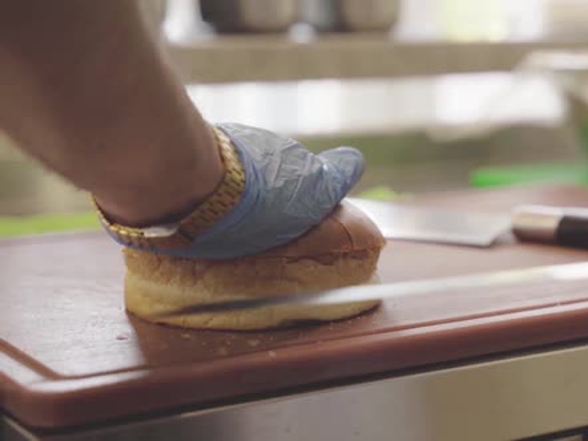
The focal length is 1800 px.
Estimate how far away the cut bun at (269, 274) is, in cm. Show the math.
Edges: (123, 296), (385, 242)
True span ≈ 15.4 cm
Span in the image = sqrt((385 - 123)^2 + (296 - 242)^2) = 268 px
Depth = focal length * true span / span in the image = 1800 * 15.4 / 268 = 103.4 cm
